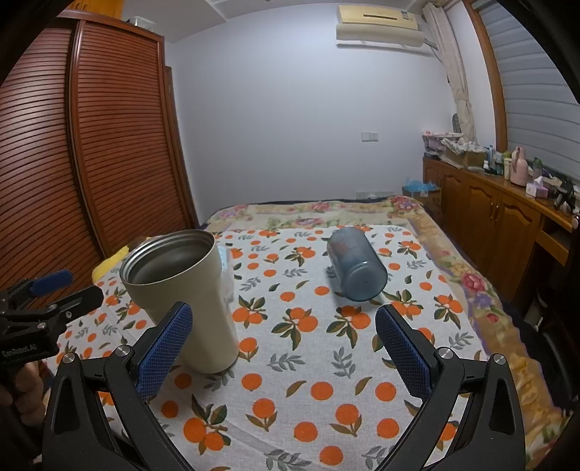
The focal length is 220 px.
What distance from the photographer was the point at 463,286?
0.562 meters

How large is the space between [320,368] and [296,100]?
2.211 meters

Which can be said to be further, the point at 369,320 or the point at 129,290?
the point at 369,320

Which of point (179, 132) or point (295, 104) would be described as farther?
point (179, 132)

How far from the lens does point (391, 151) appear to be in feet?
6.317

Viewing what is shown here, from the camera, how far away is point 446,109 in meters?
1.569

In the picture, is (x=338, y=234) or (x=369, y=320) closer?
(x=369, y=320)

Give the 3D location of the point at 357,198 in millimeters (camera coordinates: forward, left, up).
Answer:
(2205, -765, 440)

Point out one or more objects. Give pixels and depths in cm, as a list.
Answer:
- blue cup [355,268]: 25.3 cm

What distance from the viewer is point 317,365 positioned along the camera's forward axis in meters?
0.200

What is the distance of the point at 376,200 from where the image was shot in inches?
55.80

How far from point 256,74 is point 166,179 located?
57.21 inches

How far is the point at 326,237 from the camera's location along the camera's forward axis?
451mm

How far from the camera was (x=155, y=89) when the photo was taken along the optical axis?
96.6 centimetres

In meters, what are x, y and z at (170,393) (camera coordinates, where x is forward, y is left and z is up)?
(0.171, 0.120, -0.161)

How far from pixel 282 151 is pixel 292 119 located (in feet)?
1.131

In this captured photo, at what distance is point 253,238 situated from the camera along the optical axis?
482mm

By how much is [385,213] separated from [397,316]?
1.265m
